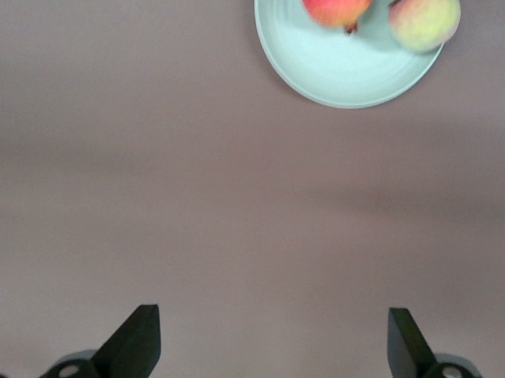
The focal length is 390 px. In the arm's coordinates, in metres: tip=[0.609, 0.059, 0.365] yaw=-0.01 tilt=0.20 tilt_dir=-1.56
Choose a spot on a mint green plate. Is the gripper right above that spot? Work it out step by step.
Mint green plate: at (358, 70)
Spot straight below the gripper: (290, 135)
Offset right in the picture ≈ 0.087 m
Offset up in the picture ≈ 0.081 m
Picture right, in the arm's axes = (cos(yaw), sin(yaw)) = (cos(-0.01), sin(-0.01)) = (1.000, -0.010)
Picture up, in the arm's axes = (-sin(yaw), cos(yaw)) = (0.010, 1.000)
Move = offset right × picture right + offset up × picture up = 0.087 × (1.000, -0.010) + 0.081 × (0.010, 1.000) = (0.088, 0.080) m
Target = tip + move = (0.609, 0.059) + (0.088, 0.080) = (0.697, 0.139) m
Distance to move = √(0.088² + 0.080²) = 0.119 m
Lined up (within 0.02 m)? 0.119 ≥ 0.02, so no
